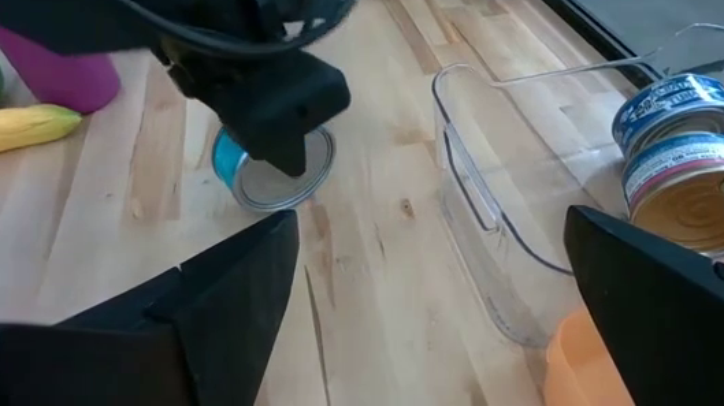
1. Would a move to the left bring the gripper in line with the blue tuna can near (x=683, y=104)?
no
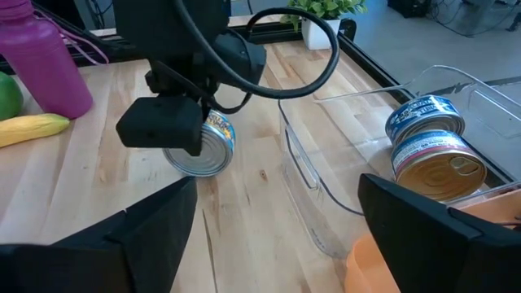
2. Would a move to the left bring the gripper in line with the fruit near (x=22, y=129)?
yes
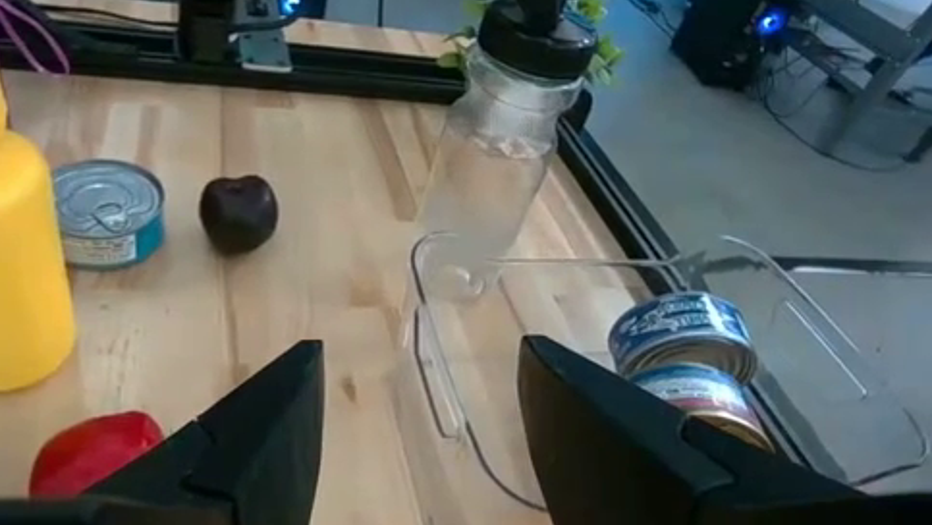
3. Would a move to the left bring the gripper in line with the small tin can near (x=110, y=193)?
yes
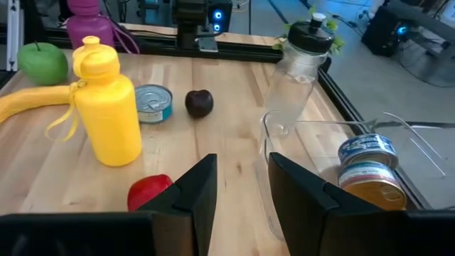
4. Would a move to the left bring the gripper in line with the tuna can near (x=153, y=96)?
yes
